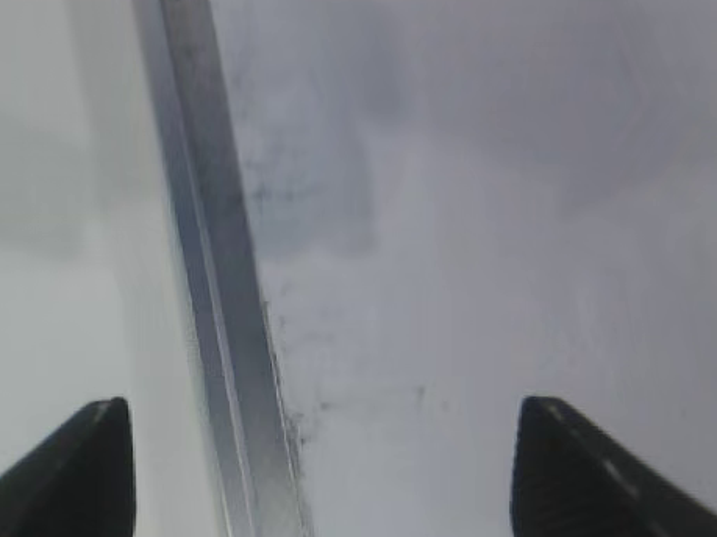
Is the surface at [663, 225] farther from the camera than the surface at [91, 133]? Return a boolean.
True
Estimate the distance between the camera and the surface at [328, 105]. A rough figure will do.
0.19 meters
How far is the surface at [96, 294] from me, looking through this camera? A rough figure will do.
0.18 meters
